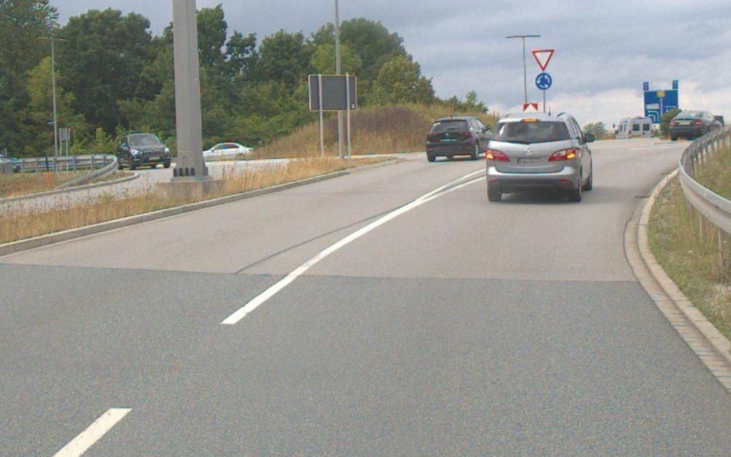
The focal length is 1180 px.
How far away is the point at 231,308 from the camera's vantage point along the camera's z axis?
1048cm

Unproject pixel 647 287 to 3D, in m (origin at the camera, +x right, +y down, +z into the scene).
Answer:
(2.76, 0.55, 11.69)

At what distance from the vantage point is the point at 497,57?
40.7 m

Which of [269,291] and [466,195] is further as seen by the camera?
[466,195]

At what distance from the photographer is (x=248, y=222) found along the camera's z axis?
1883 cm

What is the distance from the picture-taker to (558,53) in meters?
40.5

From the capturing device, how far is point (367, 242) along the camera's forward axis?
1587 cm

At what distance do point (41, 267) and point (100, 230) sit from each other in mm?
3820

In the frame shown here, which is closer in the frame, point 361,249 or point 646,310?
point 646,310

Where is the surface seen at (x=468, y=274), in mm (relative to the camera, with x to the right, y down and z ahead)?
(1106, 467, 12728)

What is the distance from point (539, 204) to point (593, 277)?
9033mm

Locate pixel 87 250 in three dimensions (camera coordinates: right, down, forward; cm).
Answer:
(-347, 26, 1465)

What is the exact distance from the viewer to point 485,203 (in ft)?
72.4

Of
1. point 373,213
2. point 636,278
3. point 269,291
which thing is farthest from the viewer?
point 373,213

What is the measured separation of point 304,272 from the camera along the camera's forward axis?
42.5ft

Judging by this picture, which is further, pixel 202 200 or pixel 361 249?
pixel 202 200

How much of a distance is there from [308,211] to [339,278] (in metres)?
8.68

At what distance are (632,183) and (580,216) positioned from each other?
7708mm

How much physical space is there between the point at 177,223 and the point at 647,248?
765cm

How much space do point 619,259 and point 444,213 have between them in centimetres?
654

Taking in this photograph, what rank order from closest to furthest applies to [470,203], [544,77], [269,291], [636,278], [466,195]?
[269,291] → [636,278] → [470,203] → [466,195] → [544,77]

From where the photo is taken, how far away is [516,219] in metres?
18.9

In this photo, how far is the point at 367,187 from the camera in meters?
27.2
